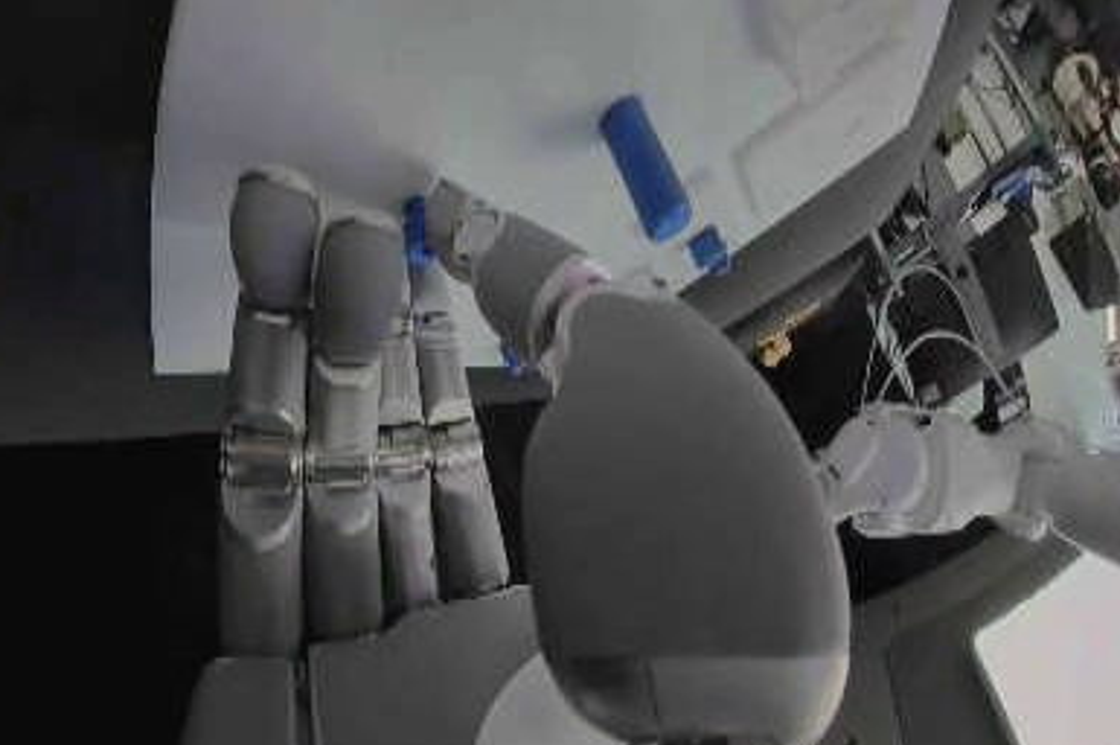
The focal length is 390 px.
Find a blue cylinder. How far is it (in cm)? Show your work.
Location: (647, 170)
Edge pixels: (616, 101), (675, 234)
Size in pixels = √((675 - 616)² + (234 - 101)²) = 145 px
Physical size ≈ 4.0 cm
Depth = focal length × physical size / size in pixels = 390 × 4.0 / 145 = 10.8 cm
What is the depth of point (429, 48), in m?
0.086
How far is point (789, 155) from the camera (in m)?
0.188
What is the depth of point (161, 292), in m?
0.111
